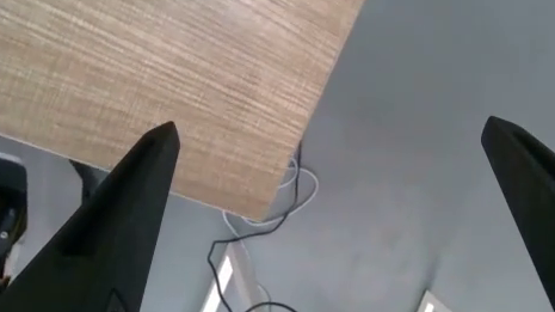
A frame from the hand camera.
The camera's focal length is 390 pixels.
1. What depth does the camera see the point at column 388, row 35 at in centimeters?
The camera is 107.0 cm from the point at column 388, row 35.
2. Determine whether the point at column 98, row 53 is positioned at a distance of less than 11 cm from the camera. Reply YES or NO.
NO.
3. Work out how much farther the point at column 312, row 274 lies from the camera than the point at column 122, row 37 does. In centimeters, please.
About 95.9 cm further away.
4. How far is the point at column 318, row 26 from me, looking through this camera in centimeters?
Approximately 25.9 cm.
